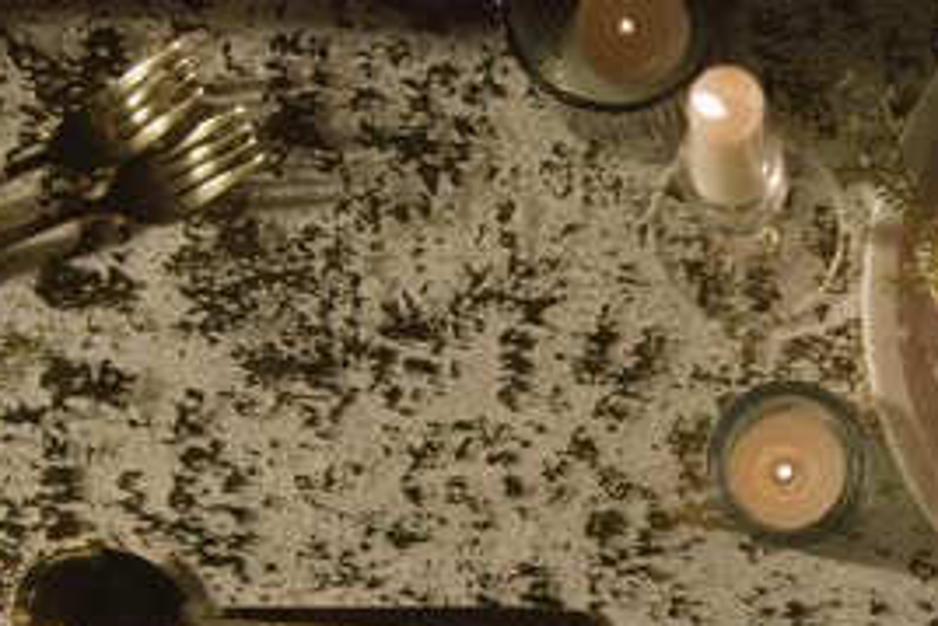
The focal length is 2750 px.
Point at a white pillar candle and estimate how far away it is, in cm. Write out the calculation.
Location: (726, 138)
Edges: (722, 68), (729, 208)
Size in the image = √((729 − 722)² + (208 − 68)²) = 140 px
Real size ≈ 4.6 cm
Distance from the camera = focal length × real size ÷ size in the image = 2750 × 4.6 ÷ 140 = 90.4 cm
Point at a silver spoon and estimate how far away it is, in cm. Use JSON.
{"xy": [169, 606], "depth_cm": 93.1}
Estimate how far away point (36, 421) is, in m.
0.941
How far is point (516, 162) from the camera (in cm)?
94.3
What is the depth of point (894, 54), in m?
0.941
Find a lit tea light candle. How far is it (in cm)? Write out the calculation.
Location: (789, 459)
Edges: (754, 389), (824, 529)
Size in the image = √((824 − 754)² + (529 − 389)²) = 157 px
Real size ≈ 5.3 cm
Distance from the camera = focal length × real size ÷ size in the image = 2750 × 5.3 ÷ 157 = 92.8 cm
